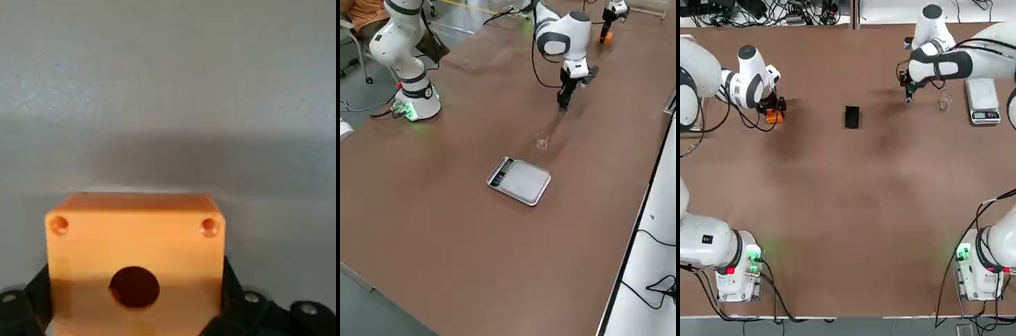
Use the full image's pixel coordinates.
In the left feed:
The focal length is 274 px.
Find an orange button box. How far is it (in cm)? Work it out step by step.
Location: (168, 246)
Edge pixels: (48, 265), (223, 265)
Apparent span = 223 − 48 = 175 px
Real span ≈ 7.3 cm
Distance = focal length × real span / apparent span = 274 × 7.3 / 175 = 11.4 cm
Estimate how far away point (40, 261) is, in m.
0.153
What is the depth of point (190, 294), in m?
0.115
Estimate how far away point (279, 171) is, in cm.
14.1
